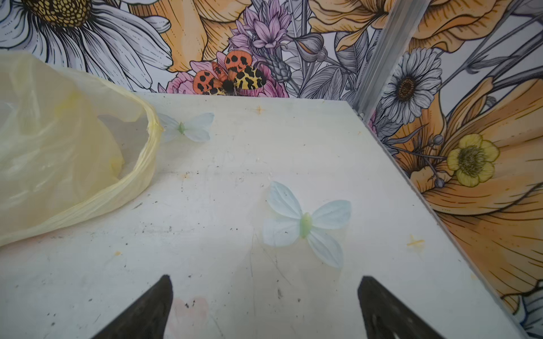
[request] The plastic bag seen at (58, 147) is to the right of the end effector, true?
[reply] No.
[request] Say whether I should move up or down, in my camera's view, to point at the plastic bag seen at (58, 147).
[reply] Up.
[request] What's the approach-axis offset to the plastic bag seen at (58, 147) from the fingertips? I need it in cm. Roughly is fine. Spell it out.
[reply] Nine centimetres.
